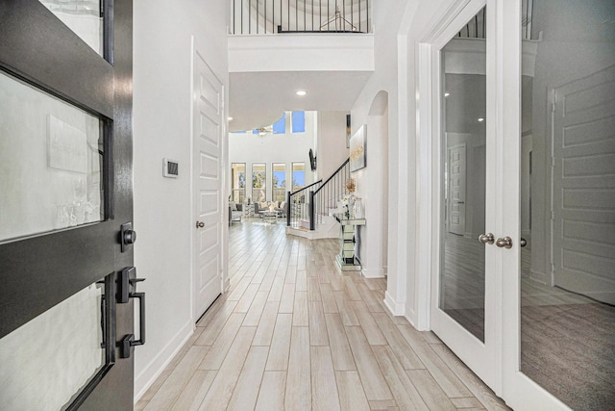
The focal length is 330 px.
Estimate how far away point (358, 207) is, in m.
4.812
